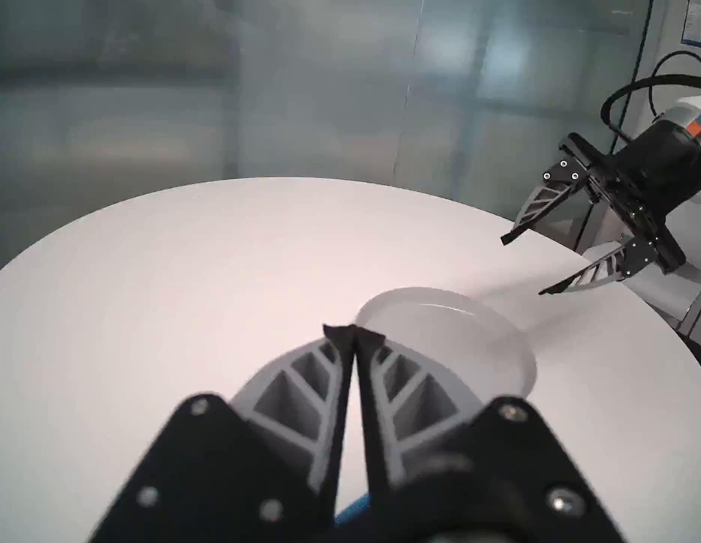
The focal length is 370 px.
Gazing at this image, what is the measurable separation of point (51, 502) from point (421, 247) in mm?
533

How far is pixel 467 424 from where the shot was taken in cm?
7.7

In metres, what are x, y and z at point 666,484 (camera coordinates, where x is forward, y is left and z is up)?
(0.255, -0.266, -0.187)

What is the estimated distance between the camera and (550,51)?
3.676ft

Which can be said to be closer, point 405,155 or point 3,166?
point 3,166

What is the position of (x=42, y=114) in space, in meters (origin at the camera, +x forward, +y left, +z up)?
(0.609, 0.613, 0.300)

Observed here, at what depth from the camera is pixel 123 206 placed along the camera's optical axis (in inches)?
22.78

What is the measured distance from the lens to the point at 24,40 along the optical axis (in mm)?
521

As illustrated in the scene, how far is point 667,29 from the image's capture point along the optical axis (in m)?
1.296

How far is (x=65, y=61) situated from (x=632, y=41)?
2074 mm

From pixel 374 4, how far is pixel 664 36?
1.584 meters

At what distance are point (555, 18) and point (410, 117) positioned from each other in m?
0.675

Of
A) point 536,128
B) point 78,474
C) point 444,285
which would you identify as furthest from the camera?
point 536,128

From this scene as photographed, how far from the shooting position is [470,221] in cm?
72.1

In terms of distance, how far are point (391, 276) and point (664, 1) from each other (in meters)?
2.020

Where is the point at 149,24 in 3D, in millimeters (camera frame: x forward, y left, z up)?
(623, 403, 483)

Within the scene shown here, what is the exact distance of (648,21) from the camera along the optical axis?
51.35 inches

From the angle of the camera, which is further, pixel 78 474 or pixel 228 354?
pixel 228 354

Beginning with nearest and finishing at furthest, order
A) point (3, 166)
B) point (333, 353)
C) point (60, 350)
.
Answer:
1. point (333, 353)
2. point (60, 350)
3. point (3, 166)

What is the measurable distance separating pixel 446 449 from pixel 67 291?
17.91 inches

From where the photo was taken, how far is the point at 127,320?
0.359 metres

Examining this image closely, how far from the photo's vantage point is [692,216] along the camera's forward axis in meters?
1.313
